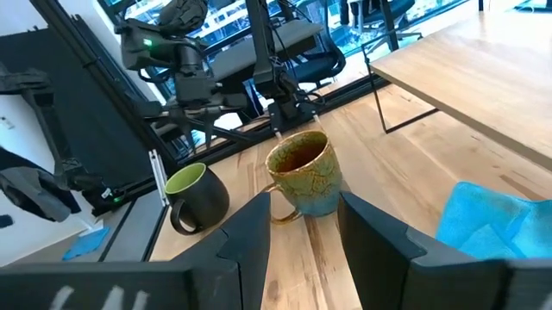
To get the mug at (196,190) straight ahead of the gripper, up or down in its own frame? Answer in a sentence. To aim directly at the mug at (196,190), the end effector must shift, in its own frame, down.
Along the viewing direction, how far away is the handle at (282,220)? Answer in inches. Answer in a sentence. From where the picture was taken, the handle at (282,220) is about 17.9 in away.
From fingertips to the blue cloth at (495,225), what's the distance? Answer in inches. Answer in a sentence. The distance from the fingertips to the blue cloth at (495,225) is 11.4 in.
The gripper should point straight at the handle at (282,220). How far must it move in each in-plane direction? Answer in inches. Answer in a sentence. To point right at the handle at (282,220), I need to shift 0.4 in left and 8.0 in down.
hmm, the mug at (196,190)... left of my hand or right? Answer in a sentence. Relative to my fingers, the mug at (196,190) is on my left.
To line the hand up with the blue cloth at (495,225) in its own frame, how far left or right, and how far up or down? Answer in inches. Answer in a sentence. To line the gripper up with the blue cloth at (495,225) in its own frame, it should move 8.4 in right and 4.6 in down.
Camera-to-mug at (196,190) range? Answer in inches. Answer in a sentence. The distance between the camera and the mug at (196,190) comes out to 18.9 in.
